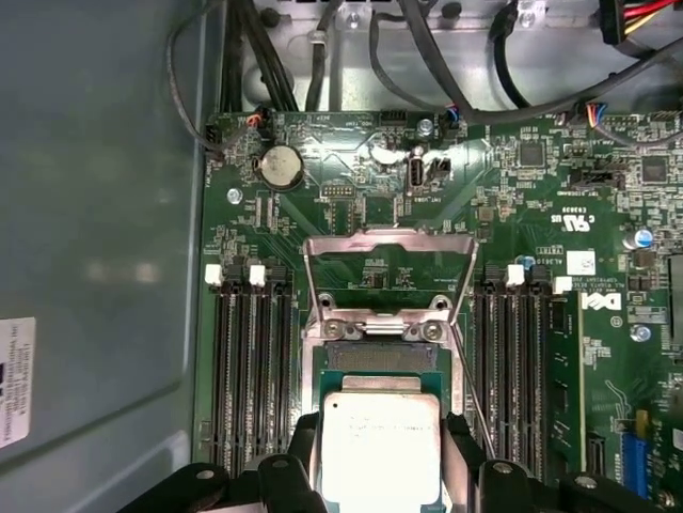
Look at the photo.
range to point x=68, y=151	11 centimetres
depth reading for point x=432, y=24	23 centimetres
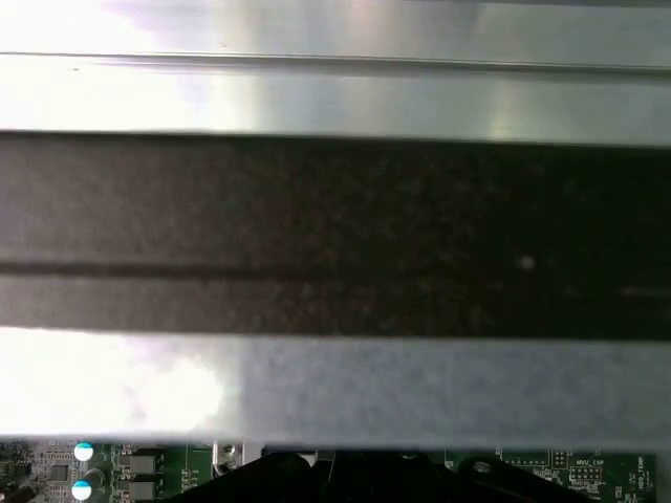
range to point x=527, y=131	20 centimetres
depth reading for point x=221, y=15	20 centimetres
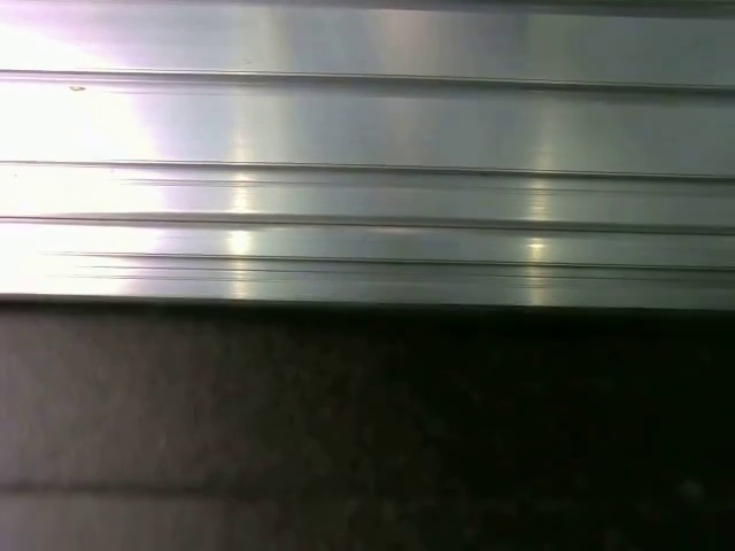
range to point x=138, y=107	19 centimetres
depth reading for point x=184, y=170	20 centimetres
